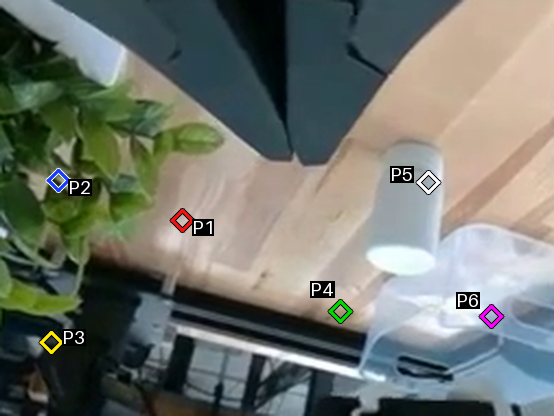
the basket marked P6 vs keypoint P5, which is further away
The basket marked P6

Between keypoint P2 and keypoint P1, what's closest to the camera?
Keypoint P2

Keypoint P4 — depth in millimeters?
740 mm

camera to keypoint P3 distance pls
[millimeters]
736 mm

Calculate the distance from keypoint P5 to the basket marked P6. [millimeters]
126 mm

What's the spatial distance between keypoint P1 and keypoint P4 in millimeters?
219 mm

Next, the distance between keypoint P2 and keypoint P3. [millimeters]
432 mm

